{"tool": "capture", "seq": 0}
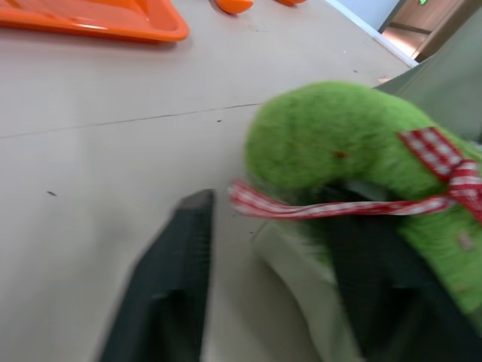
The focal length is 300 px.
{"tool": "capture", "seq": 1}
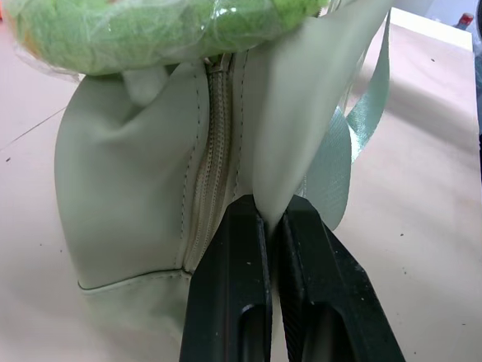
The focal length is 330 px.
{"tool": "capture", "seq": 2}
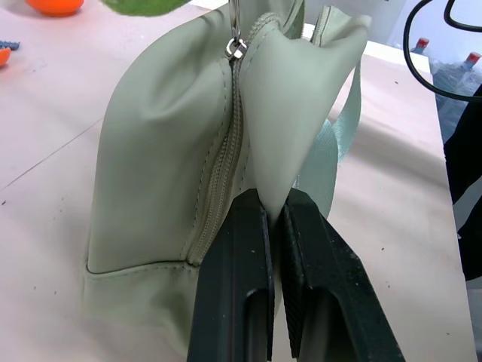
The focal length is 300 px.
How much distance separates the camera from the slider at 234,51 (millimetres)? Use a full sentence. The range from the camera to the slider at 234,51 is 103 mm.
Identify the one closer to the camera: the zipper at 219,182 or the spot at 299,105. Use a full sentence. Of the zipper at 219,182 and the spot at 299,105, the camera is closer to the spot at 299,105.
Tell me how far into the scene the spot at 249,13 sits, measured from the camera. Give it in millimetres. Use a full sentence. The spot at 249,13 lies at roughly 108 mm from the camera.
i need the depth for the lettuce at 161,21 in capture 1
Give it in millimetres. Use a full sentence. The lettuce at 161,21 in capture 1 lies at roughly 71 mm from the camera.
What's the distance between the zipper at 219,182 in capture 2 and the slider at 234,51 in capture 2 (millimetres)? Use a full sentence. Measured point to point, the zipper at 219,182 in capture 2 and the slider at 234,51 in capture 2 are 47 mm apart.
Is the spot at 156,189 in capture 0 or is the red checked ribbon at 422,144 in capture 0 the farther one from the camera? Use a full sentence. Comparing how far the spot at 156,189 in capture 0 and the red checked ribbon at 422,144 in capture 0 are from the camera, the farther is the spot at 156,189 in capture 0.
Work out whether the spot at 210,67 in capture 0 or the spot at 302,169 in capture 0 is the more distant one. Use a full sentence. Of the spot at 210,67 in capture 0 and the spot at 302,169 in capture 0, the more remote from the camera is the spot at 210,67 in capture 0.
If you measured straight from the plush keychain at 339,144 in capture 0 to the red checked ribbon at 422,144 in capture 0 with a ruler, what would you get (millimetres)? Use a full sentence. A straight line from the plush keychain at 339,144 in capture 0 to the red checked ribbon at 422,144 in capture 0 would be 23 mm long.
